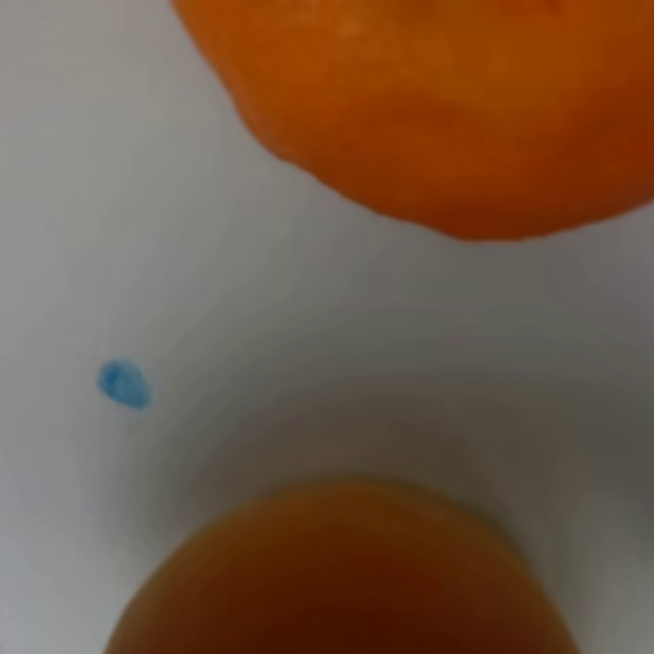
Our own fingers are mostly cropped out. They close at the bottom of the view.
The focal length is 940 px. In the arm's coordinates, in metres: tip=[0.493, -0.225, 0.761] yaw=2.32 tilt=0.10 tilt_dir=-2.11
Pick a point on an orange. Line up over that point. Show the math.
Orange: pixel (474, 118)
Going straight down, the gripper lands at: (374, 625)
Gap right in the image ≈ 0.008 m
Gap up in the image ≈ 0.063 m
Image right, in the arm's axes = (cos(yaw), sin(yaw)) = (cos(2.32), sin(2.32)) = (-0.681, 0.732)
Image up, in the arm's axes = (-sin(yaw), cos(yaw)) = (-0.732, -0.681)
Move = gap right × image right + gap up × image up = 0.008 × (-0.681, 0.732) + 0.063 × (-0.732, -0.681) = (-0.052, -0.037) m
Goal = tip + move = (0.493, -0.225) + (-0.052, -0.037) = (0.441, -0.262) m
Distance to move = √((-0.052)² + (-0.037)²) = 0.064 m
Lined up before moving (within 0.02 m)? 0.064 ≥ 0.02, so no
